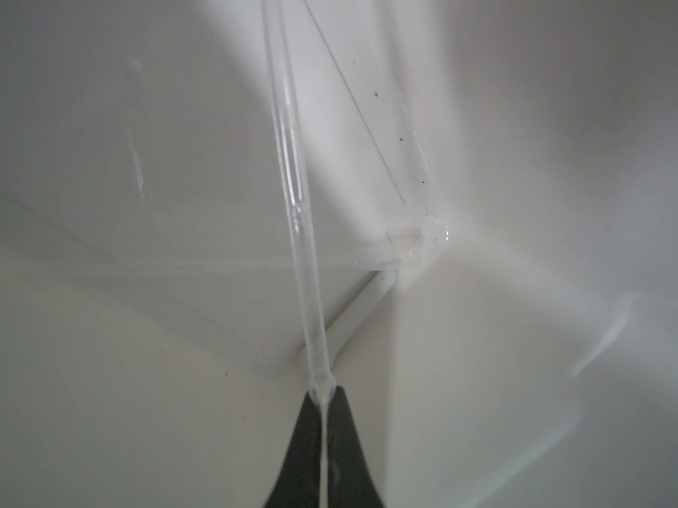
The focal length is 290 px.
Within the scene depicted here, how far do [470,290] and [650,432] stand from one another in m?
0.09

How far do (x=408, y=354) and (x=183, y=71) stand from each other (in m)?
0.19

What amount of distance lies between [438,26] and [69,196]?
0.18 m

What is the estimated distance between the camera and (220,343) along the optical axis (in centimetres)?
18.4

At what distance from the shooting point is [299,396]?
0.22 metres

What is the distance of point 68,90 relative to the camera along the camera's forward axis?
95 mm

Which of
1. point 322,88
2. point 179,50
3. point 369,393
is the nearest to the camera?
point 179,50

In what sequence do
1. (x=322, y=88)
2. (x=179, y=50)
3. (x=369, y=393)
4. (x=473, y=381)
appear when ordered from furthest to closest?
(x=369, y=393), (x=473, y=381), (x=322, y=88), (x=179, y=50)

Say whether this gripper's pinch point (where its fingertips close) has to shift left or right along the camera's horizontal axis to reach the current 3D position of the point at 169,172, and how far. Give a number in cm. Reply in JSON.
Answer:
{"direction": "left", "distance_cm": 6.8}

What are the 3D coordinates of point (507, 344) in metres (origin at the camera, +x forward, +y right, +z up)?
(0.173, 0.095, -0.048)

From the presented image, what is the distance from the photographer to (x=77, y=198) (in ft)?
0.37

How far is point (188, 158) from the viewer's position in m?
0.12

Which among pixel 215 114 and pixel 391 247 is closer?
pixel 215 114

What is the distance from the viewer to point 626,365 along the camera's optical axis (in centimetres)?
14.5

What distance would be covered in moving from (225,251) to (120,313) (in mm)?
64

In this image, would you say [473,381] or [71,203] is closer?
[71,203]

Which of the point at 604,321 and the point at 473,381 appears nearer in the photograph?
the point at 604,321

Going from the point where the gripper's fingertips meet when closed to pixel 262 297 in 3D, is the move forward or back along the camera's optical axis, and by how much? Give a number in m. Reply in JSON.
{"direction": "forward", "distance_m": 0.084}

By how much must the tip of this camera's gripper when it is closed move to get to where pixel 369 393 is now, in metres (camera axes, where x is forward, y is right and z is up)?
(0.098, 0.028, -0.039)

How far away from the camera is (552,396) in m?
0.15

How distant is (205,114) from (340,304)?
0.473 ft

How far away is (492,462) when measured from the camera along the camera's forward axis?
15.1cm

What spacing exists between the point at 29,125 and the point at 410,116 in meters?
0.17

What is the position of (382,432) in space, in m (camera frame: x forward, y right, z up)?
(0.178, 0.026, -0.101)

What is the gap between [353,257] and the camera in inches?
7.65

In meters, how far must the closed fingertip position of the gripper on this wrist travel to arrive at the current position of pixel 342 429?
0.02

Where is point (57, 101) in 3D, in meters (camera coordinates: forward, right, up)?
(0.095, -0.103, 0.052)
